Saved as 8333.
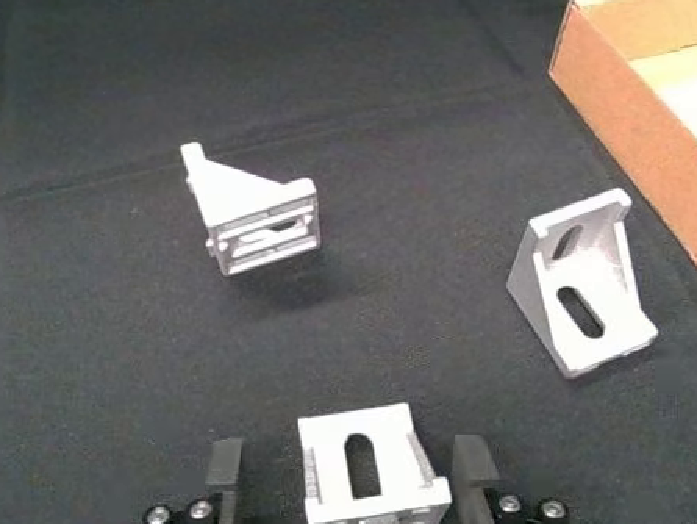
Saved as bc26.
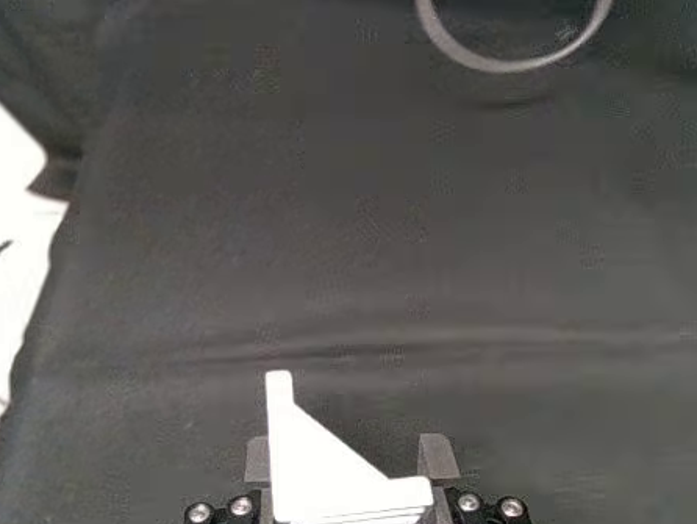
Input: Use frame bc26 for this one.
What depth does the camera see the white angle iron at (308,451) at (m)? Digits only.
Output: 0.151
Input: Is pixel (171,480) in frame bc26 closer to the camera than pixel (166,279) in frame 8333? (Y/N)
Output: Y.
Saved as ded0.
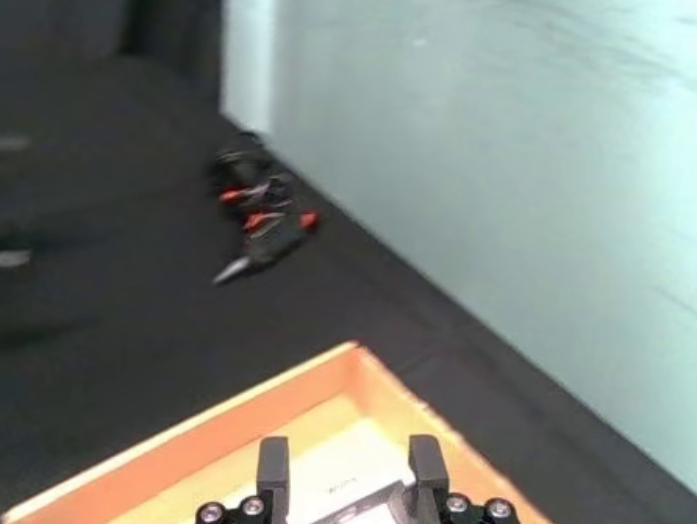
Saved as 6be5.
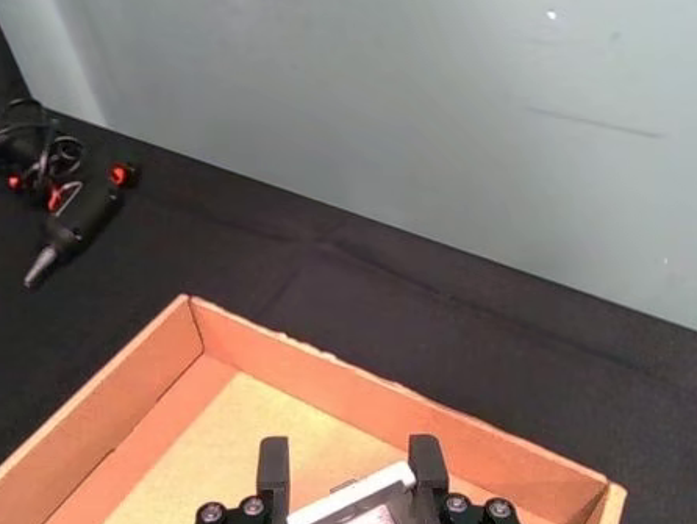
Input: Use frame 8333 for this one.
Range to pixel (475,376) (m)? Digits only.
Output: 0.213
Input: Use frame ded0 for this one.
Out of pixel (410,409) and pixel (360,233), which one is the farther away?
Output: pixel (360,233)
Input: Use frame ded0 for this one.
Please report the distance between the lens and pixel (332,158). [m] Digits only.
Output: 1.018
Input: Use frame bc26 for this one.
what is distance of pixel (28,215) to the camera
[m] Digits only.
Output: 1.197
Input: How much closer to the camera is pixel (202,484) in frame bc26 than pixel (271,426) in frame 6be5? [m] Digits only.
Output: 0.086
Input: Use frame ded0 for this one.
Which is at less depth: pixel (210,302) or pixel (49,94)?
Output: pixel (210,302)
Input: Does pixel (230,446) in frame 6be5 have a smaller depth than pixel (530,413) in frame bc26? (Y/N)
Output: N.
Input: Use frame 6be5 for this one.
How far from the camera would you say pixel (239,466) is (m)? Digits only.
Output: 0.270
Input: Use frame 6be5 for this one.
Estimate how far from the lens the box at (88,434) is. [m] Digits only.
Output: 0.258
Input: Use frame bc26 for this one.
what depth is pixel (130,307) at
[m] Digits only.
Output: 0.237
